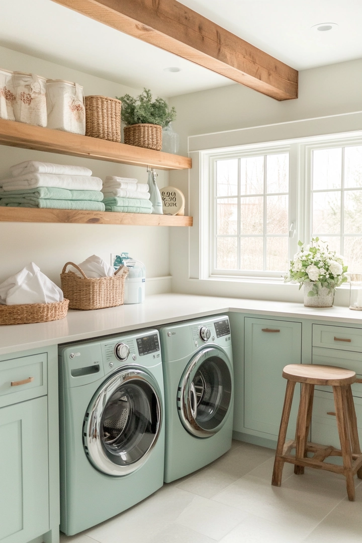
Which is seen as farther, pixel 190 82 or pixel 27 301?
pixel 190 82

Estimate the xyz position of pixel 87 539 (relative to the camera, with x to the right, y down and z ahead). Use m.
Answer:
(-0.41, 1.16, 2.16)

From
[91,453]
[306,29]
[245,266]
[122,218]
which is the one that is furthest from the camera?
[245,266]

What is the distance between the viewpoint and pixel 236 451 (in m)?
3.08

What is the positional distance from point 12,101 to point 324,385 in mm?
2136

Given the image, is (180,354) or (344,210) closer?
(180,354)

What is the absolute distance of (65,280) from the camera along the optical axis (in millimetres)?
2975

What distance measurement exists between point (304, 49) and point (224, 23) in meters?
0.60

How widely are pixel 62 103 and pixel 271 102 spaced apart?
1498 millimetres

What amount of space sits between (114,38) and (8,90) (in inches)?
26.3

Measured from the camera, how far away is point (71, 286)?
2939 mm

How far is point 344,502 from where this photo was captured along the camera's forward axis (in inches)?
96.9

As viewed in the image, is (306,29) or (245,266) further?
(245,266)

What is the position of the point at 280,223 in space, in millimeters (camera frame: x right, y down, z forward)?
(714, -345, 3588)

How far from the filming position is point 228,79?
3.49 m

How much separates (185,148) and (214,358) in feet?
5.80

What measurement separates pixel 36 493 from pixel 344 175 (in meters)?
2.61

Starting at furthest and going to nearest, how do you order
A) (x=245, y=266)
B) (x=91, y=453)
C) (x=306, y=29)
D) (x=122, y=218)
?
(x=245, y=266) → (x=122, y=218) → (x=306, y=29) → (x=91, y=453)

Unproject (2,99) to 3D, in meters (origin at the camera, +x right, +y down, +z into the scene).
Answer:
(-0.87, -0.84, 2.44)

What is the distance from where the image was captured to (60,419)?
6.91 ft

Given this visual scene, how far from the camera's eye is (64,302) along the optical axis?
8.39 feet

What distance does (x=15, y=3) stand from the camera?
7.55 feet

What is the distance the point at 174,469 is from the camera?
8.61 ft
